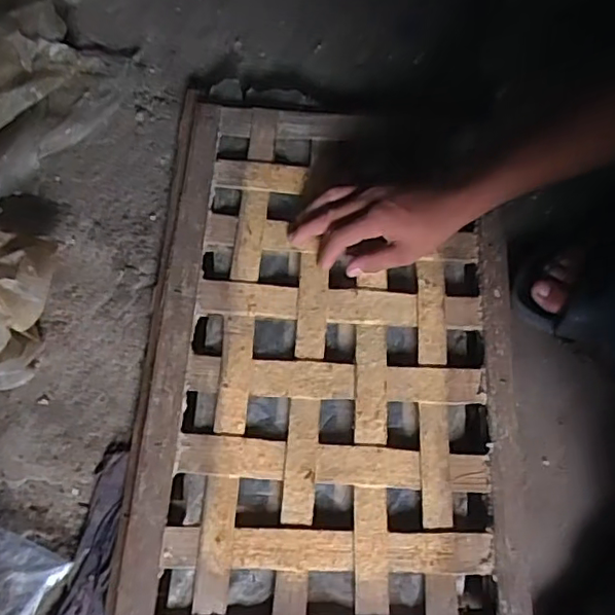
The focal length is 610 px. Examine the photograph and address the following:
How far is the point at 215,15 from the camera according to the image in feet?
2.406

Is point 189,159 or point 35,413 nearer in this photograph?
point 35,413

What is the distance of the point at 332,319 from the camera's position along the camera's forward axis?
579 mm

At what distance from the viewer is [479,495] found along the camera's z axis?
0.525 metres

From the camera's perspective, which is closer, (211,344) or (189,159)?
(211,344)

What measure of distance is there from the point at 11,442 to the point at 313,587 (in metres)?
0.291

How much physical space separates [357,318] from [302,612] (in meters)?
0.262

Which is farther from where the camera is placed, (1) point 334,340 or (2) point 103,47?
(2) point 103,47

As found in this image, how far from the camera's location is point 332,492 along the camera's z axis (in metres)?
0.528

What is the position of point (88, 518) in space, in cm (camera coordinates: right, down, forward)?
(-18.8, 18.3, 52.3)

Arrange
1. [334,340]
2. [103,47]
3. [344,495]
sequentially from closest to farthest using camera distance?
[344,495], [334,340], [103,47]

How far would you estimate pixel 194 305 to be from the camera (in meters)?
0.579

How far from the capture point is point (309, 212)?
58.9 centimetres

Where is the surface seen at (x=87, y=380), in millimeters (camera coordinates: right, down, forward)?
(-204, 68, 570)

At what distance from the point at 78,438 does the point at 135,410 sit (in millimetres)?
53

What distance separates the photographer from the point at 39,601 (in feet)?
1.611

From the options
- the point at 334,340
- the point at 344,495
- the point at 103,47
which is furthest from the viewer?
the point at 103,47

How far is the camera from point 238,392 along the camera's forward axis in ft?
1.798

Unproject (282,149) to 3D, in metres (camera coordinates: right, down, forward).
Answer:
(-0.026, -0.164, 0.645)

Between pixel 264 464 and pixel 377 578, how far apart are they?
0.445ft

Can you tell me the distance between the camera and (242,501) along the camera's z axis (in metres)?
0.522

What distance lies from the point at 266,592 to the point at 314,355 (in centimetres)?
20.9

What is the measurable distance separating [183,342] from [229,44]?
0.374 metres
